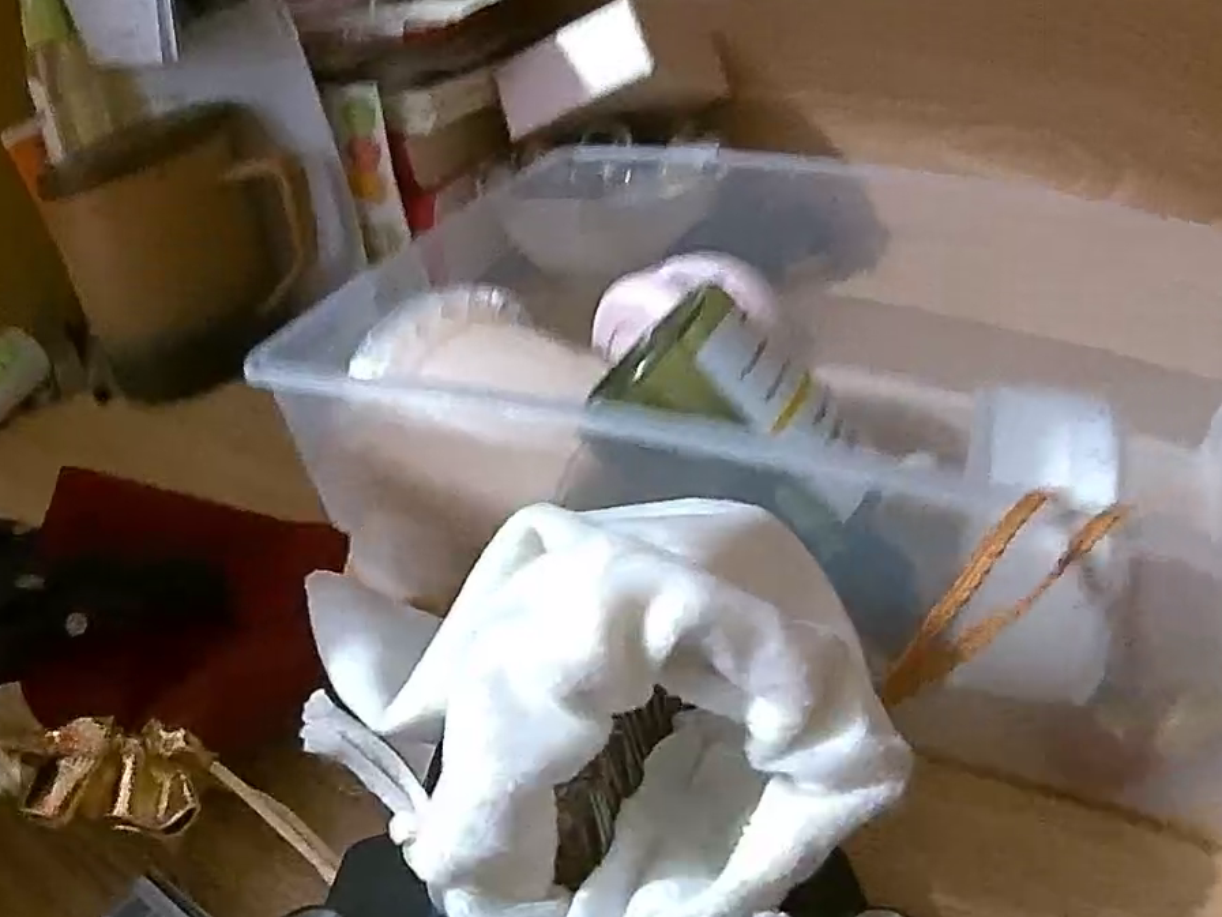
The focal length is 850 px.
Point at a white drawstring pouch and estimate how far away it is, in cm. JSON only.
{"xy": [574, 615], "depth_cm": 7.6}
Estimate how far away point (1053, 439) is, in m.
0.139
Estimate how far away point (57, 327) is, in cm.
40.2
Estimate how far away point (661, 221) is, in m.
0.278
